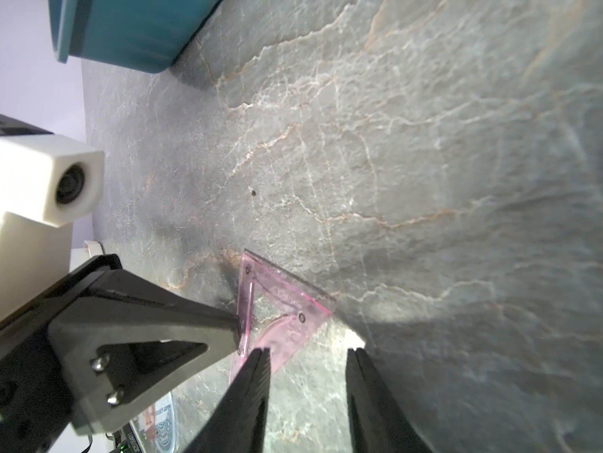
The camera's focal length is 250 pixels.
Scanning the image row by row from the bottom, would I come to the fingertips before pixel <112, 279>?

Yes.

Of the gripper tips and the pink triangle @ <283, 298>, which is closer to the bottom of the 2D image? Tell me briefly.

The gripper tips are nearer the bottom of the 2D image than the pink triangle @ <283, 298>.

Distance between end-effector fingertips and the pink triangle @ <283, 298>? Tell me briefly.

The gap between the jaw tips and the pink triangle @ <283, 298> is about 40 millimetres.

